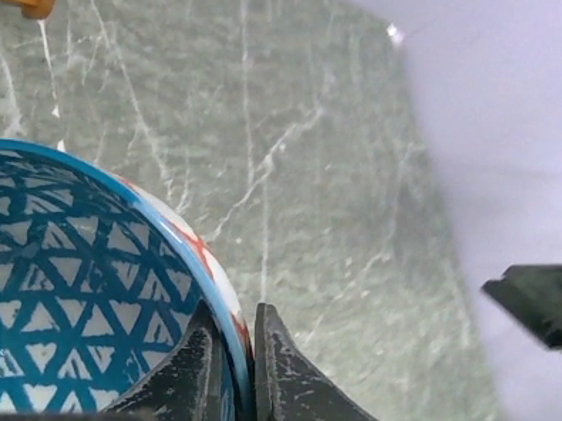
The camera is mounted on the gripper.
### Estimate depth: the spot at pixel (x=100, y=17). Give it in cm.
About 48.7 centimeters

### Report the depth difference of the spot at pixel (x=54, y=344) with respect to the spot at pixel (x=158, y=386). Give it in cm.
About 9.3 centimeters

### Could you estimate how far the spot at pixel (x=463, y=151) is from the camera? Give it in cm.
About 88.7 centimeters

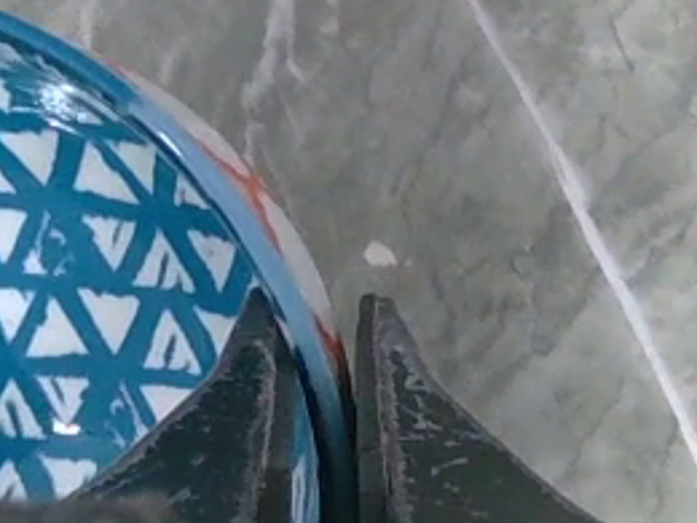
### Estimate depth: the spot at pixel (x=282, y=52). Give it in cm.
About 17.9 centimeters

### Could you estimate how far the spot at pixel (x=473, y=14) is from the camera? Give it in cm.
About 17.3 centimeters

